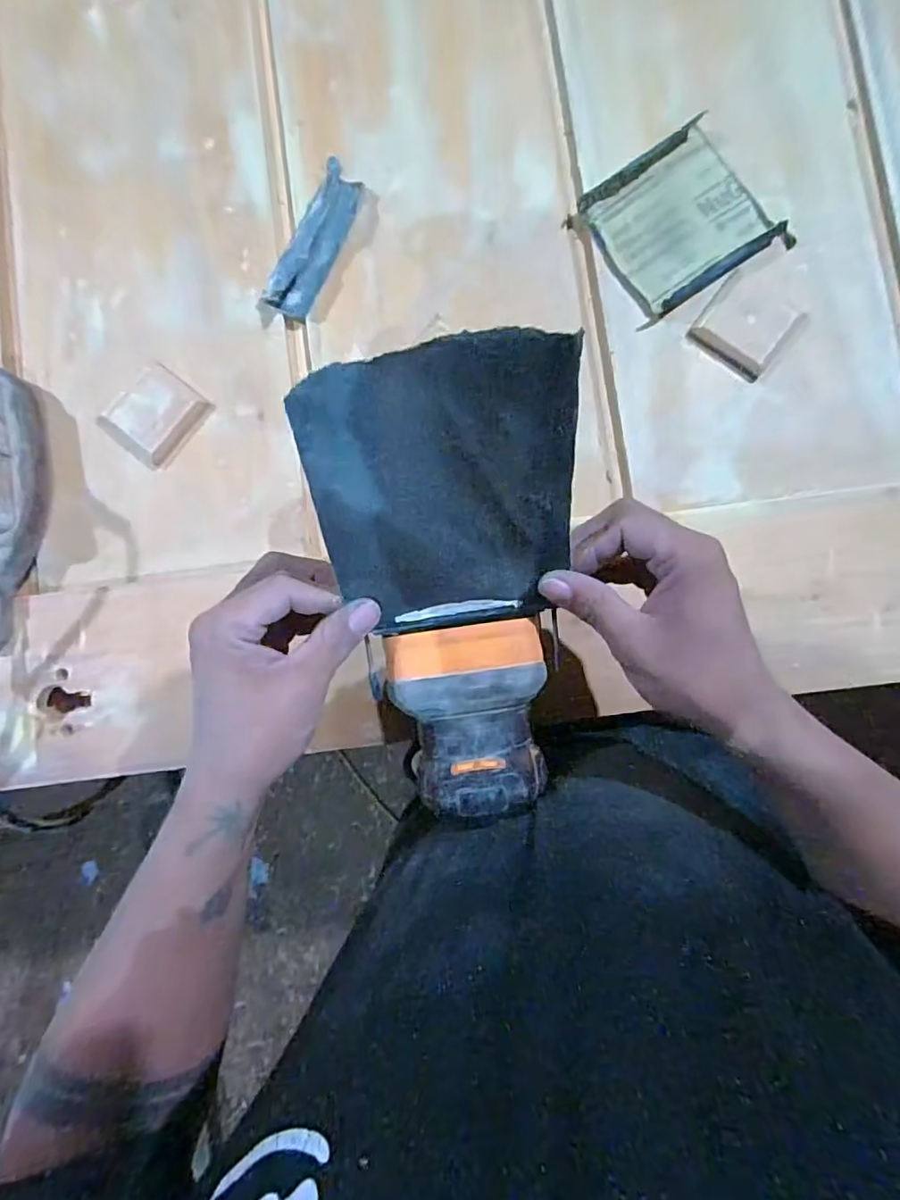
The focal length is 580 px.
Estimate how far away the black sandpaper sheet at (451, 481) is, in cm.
25.4
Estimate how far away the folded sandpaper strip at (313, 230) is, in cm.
42.5
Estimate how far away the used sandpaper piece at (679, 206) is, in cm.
41.6
